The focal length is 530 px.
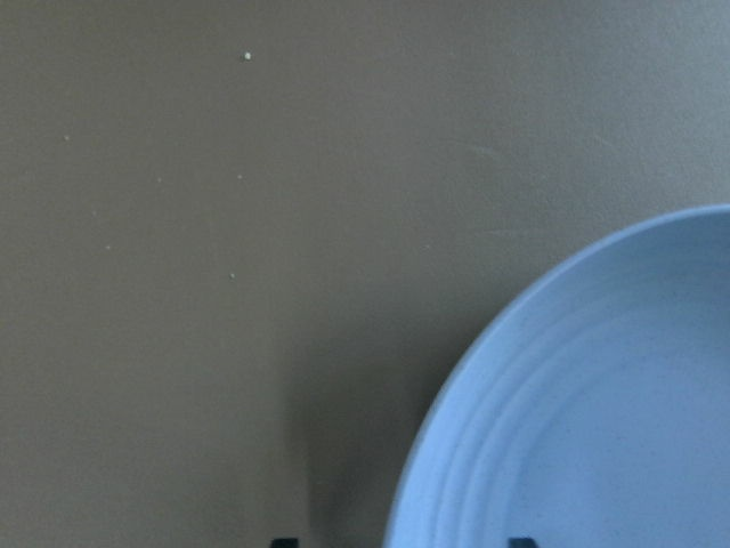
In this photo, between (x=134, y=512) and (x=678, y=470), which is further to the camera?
(x=678, y=470)

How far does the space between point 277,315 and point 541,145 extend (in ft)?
0.35

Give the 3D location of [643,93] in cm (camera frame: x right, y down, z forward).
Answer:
(10.0, -6.6, 18.9)

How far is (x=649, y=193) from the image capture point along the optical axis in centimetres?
18.8

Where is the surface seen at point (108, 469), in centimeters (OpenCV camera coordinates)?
(-7.7, 5.8, 15.9)

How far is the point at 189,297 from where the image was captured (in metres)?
0.16

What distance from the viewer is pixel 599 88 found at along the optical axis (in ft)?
0.61

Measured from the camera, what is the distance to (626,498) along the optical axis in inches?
7.03

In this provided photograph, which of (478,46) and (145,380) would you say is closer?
(145,380)

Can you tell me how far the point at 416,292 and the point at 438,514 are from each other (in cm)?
6.9

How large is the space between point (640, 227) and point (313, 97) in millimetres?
110

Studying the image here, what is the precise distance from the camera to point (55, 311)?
0.519 feet

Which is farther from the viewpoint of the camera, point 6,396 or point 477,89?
point 477,89

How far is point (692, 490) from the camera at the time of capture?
0.595ft

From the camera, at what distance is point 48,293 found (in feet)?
0.52

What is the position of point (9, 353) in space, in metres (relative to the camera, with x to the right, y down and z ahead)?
(-0.105, 0.022, 0.156)

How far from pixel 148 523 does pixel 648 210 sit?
19.4cm

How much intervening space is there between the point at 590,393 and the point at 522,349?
31mm

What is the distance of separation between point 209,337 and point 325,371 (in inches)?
1.49

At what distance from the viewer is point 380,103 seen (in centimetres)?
17.5

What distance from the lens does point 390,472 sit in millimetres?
171
